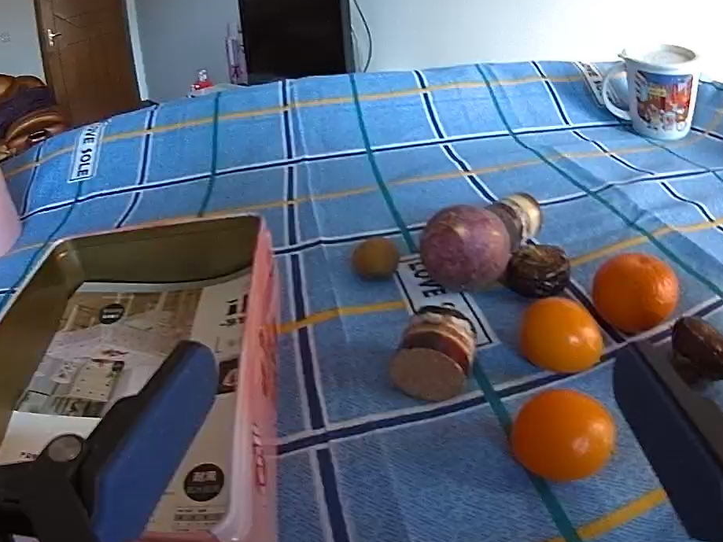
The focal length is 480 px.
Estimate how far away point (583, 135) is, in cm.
51.0
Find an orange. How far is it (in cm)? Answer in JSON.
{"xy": [562, 435], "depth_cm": 15.2}
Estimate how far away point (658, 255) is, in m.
0.286
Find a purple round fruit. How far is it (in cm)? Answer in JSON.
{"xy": [466, 246], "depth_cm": 25.0}
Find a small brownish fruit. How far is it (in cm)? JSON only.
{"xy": [376, 258], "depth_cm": 28.1}
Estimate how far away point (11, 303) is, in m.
0.190
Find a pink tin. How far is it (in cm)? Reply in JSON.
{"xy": [250, 425], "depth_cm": 14.8}
